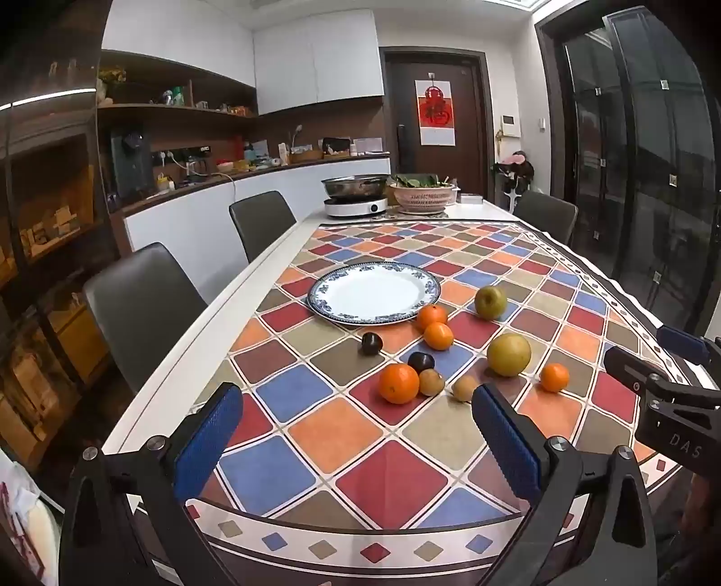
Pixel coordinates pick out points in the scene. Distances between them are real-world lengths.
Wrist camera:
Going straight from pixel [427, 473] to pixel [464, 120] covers 2757 millimeters.
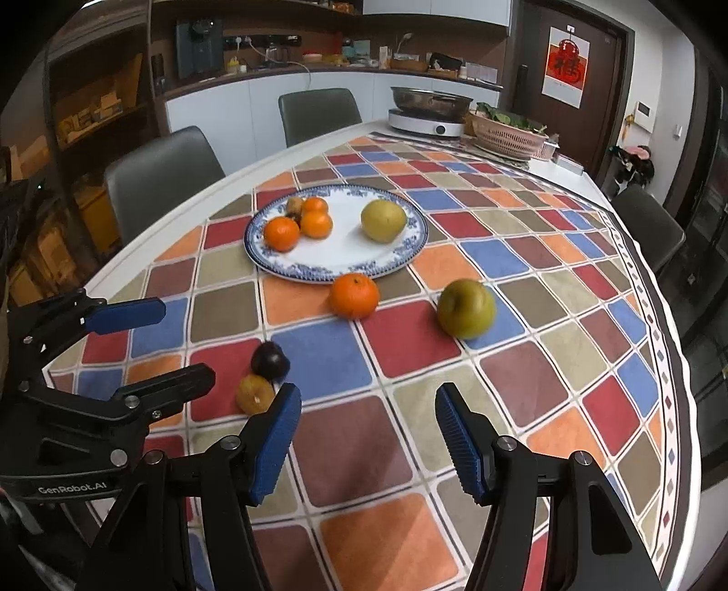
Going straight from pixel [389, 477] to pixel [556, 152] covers 1132 millimeters.
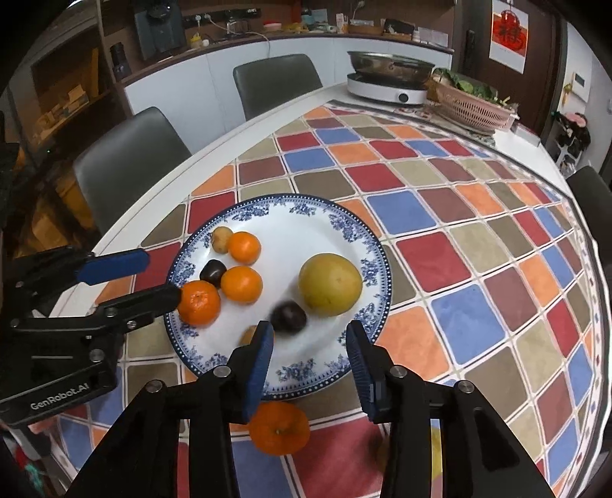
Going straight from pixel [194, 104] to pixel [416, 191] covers 942 millimeters.
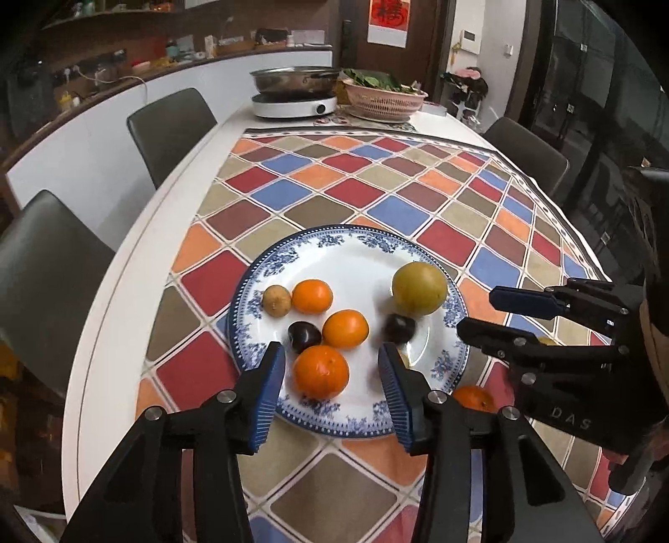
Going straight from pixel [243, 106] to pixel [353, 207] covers 773 millimeters.
